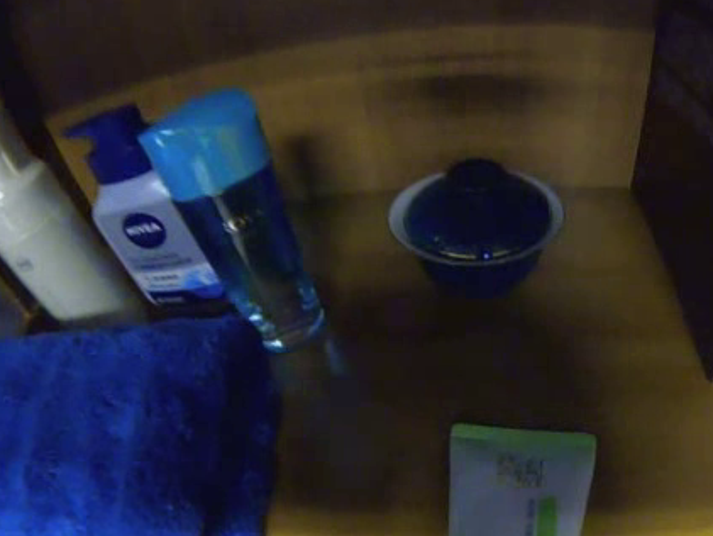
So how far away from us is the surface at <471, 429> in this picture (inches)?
8.0 in
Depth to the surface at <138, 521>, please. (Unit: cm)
14.6 cm
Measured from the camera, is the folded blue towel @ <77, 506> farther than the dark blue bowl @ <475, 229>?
Nope
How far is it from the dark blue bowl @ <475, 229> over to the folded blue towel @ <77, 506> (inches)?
7.6 in
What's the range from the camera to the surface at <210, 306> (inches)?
11.5 in
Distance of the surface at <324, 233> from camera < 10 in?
Nope
